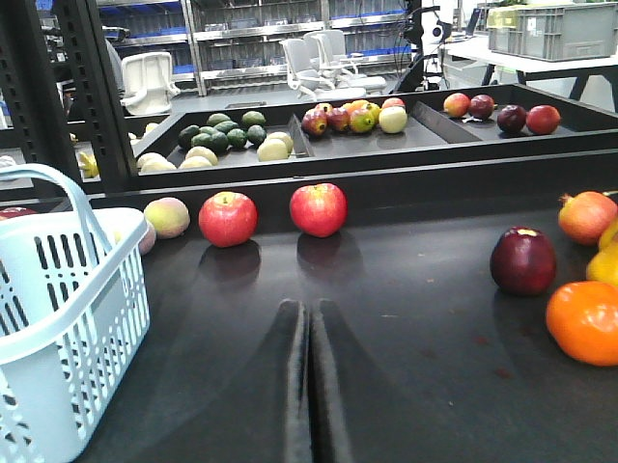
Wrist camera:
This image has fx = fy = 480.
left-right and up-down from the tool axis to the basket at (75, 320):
left 184 millimeters, then down 148 millimeters
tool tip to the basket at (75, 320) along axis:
235 millimeters
